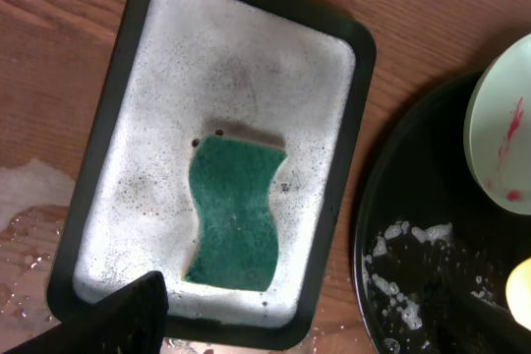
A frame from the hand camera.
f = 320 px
gripper advance to level with the silver tray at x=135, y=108 (cm): 16.9
the silver tray side-to-side offset from the fingertips (cm): 12.1 to the left
end effector approach offset of the green sponge (cm): 13.8
the green sponge L-R distance from jaws (cm): 4.5 to the left
